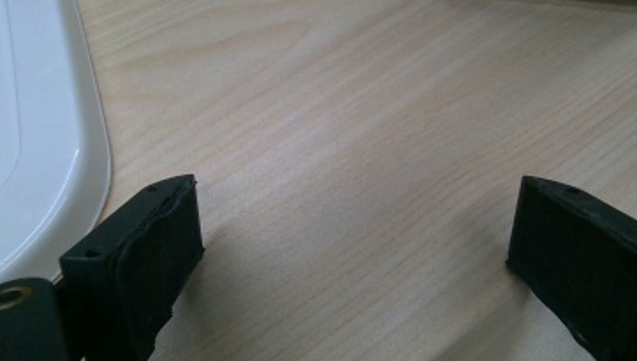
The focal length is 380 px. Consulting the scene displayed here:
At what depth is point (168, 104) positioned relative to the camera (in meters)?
0.130

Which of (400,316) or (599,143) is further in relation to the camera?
(599,143)

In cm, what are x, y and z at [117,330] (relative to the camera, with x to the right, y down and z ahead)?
(-3.3, 2.5, 6.3)

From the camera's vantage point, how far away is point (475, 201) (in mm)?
113

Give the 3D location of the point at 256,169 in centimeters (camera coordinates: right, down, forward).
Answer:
(-1.9, -0.3, 11.9)

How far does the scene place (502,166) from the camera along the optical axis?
11.8 centimetres

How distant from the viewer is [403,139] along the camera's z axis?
0.123 meters

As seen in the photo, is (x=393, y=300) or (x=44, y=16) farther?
(x=44, y=16)

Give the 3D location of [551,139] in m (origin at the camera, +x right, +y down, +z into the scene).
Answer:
(0.075, -0.013, 0.122)

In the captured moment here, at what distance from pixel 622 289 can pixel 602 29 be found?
0.409ft

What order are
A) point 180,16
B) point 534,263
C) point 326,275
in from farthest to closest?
point 180,16
point 326,275
point 534,263

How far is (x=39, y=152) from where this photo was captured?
0.354 feet

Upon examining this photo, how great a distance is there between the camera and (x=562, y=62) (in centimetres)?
13.6

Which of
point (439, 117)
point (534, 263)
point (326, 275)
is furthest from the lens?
point (439, 117)

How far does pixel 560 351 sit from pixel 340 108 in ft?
0.302

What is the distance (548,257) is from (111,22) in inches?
6.48

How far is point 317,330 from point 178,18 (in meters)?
0.125

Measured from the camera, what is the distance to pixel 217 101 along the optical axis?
0.130m

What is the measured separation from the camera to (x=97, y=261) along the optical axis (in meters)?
0.060

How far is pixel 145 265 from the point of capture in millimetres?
69

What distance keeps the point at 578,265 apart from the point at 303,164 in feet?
0.246
